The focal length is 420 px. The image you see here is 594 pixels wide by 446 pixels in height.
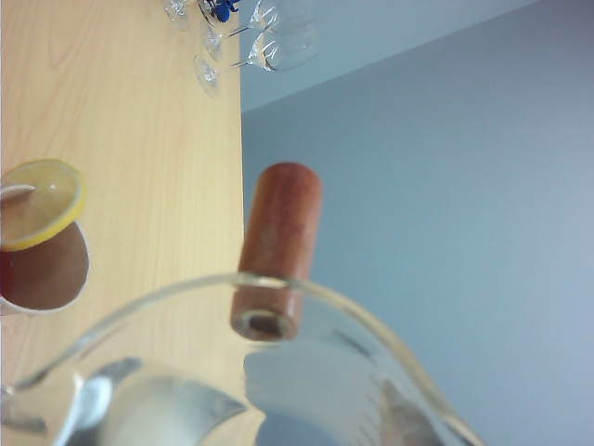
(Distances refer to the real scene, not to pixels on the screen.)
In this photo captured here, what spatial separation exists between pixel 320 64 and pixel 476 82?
81.8 centimetres

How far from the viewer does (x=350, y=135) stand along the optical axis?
2.180 m

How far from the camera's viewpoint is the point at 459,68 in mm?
2089

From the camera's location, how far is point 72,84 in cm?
44.0

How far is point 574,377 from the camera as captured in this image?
1.352 m

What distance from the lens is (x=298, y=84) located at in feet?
7.996

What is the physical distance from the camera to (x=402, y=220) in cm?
184.1

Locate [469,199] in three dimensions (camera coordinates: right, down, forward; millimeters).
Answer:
(696, -93, 1765)

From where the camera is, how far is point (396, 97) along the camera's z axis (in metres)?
2.170

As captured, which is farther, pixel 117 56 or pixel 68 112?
pixel 117 56

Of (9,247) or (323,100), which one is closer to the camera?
(9,247)

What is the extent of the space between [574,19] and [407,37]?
75.7 centimetres

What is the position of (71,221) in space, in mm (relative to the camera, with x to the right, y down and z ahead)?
(-139, 0, 255)

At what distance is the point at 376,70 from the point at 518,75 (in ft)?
2.326

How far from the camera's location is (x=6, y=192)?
24.1 cm

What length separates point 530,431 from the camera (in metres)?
1.333

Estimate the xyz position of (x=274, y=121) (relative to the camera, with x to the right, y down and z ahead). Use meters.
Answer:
(-0.164, -0.585, 2.462)

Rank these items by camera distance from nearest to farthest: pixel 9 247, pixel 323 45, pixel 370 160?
pixel 9 247
pixel 370 160
pixel 323 45

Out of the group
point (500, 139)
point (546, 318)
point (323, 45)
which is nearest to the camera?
point (546, 318)

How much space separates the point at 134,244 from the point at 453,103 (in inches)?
74.31

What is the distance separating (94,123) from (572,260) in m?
1.599

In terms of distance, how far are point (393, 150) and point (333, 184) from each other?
32.9cm

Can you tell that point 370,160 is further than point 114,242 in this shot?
Yes
